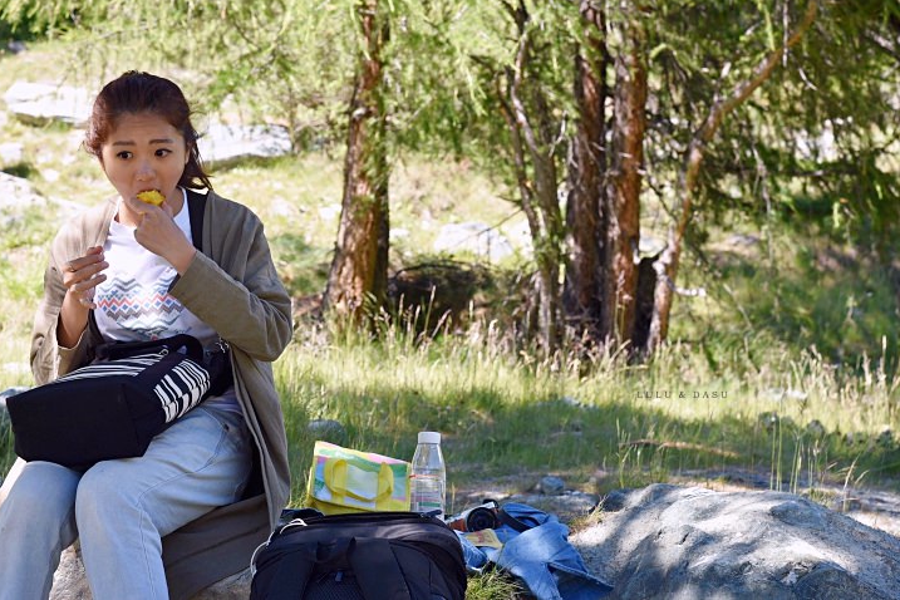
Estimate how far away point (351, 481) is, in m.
3.410
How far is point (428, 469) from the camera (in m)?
3.701
